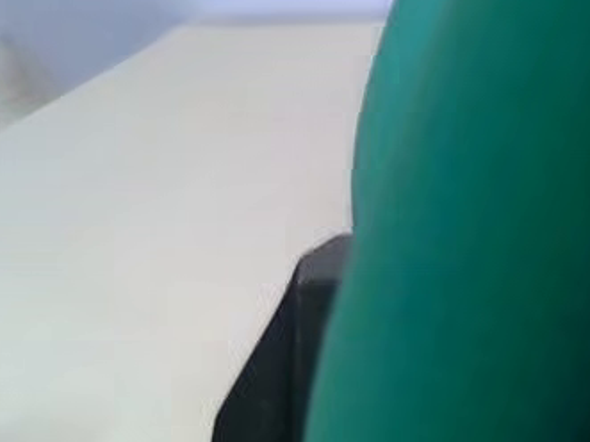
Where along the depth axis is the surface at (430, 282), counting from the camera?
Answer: 2.2 in
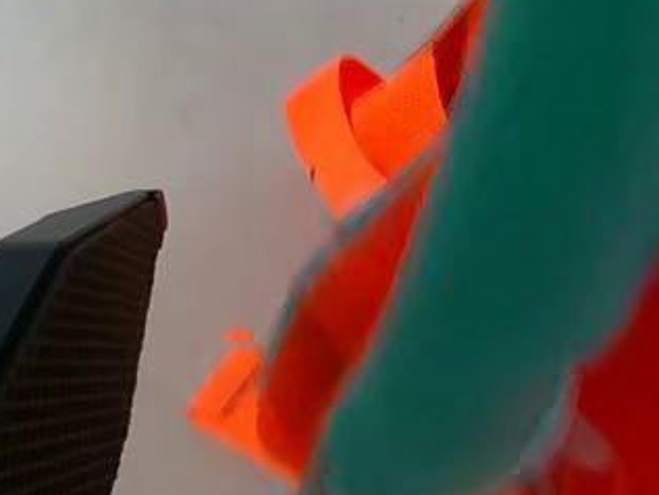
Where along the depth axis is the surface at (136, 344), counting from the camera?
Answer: 3.8 in
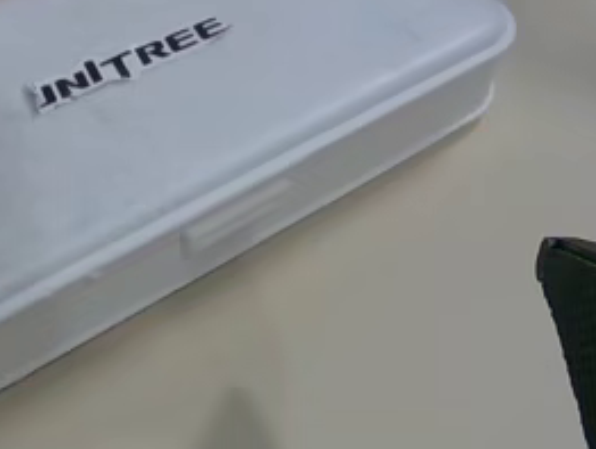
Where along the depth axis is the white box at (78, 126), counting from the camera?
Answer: 6.6 in
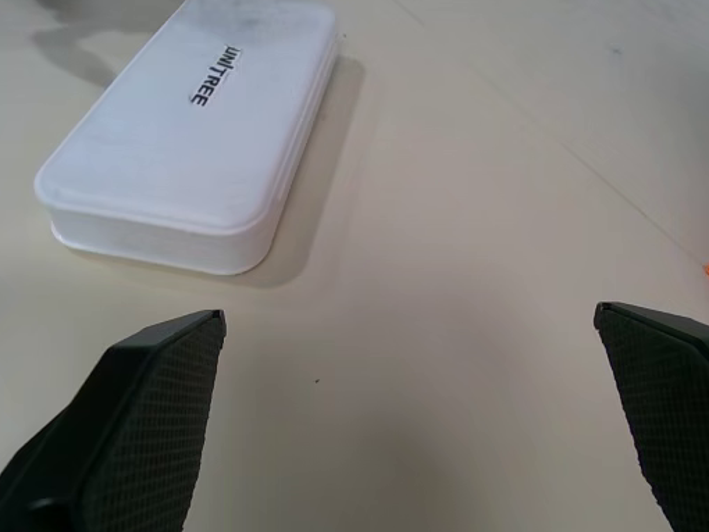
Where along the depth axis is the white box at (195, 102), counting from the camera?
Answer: 8.3 in
